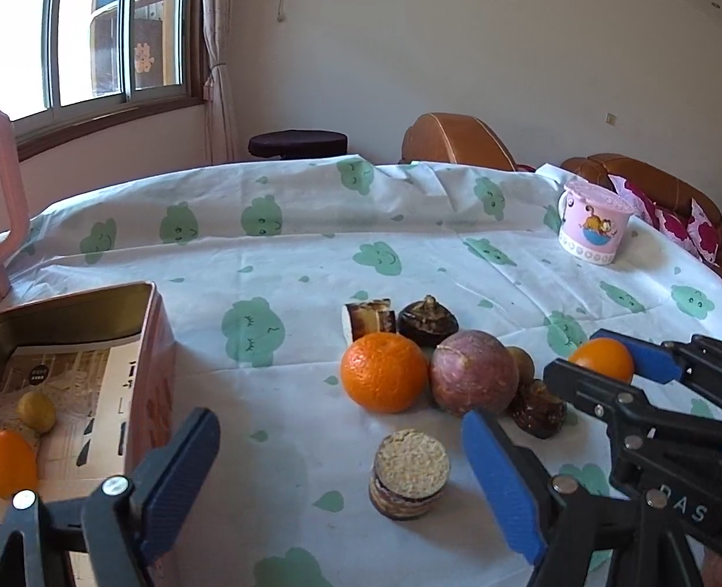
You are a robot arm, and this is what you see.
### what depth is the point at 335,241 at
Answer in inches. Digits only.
14.2

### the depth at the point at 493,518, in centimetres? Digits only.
13.3

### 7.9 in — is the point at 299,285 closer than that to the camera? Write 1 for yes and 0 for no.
0

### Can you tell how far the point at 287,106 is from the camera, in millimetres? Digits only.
2198

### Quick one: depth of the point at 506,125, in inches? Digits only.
87.4

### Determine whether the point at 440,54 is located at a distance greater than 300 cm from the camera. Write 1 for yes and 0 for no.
0

